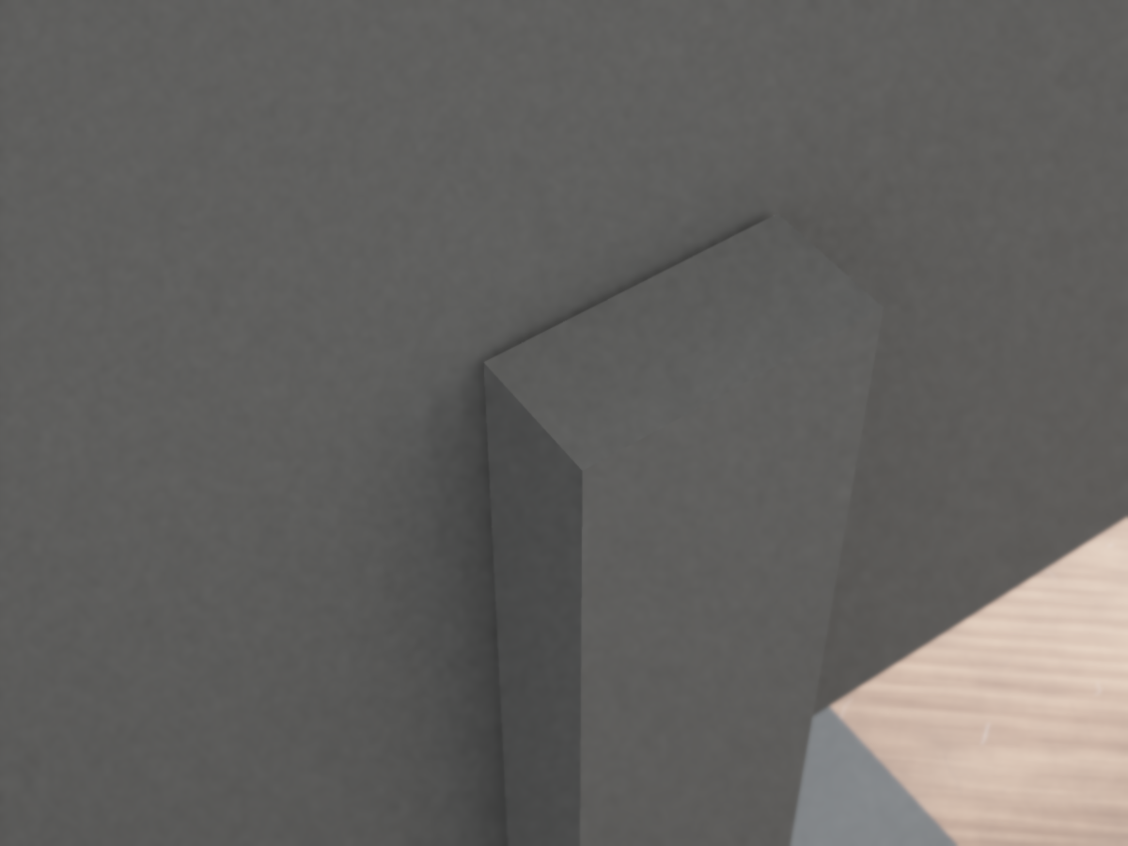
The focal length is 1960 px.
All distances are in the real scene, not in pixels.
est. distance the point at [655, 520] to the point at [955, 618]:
19.0 centimetres
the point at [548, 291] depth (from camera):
28.6 centimetres
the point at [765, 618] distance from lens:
33.7 centimetres
